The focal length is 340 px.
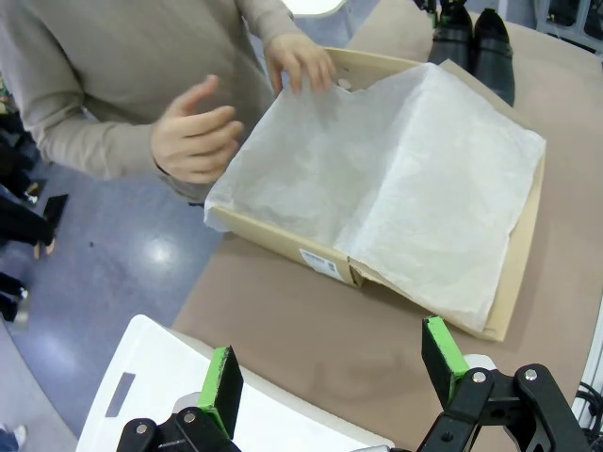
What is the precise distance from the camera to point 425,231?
0.393m

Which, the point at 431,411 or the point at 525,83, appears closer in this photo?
the point at 431,411

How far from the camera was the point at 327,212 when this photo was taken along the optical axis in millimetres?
533

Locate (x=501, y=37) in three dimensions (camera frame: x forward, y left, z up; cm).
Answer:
(49.1, -37.7, 36.5)

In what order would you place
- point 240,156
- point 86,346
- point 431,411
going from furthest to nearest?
1. point 86,346
2. point 240,156
3. point 431,411

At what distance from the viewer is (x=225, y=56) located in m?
0.558

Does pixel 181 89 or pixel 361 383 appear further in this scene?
pixel 181 89

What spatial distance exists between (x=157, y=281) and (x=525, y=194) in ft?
5.604

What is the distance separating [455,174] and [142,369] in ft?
1.621

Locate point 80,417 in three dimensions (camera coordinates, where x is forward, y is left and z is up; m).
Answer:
(1.501, 1.305, -1.102)

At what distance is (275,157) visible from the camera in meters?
0.522

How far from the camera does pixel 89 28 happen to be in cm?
37.3

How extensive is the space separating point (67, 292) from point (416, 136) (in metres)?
2.294

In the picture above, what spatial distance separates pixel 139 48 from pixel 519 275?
2.111ft

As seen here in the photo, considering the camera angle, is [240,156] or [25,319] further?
[25,319]

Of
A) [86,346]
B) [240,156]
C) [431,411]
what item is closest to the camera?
[431,411]

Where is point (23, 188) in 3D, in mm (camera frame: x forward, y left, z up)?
(2251, 2418, 369)

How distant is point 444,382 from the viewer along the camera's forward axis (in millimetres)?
95

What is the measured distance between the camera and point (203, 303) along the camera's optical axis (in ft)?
1.716

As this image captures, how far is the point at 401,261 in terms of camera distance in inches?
14.91

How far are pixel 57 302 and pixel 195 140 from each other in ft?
7.270

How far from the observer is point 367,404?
0.406 meters

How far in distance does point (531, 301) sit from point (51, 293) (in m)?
2.579
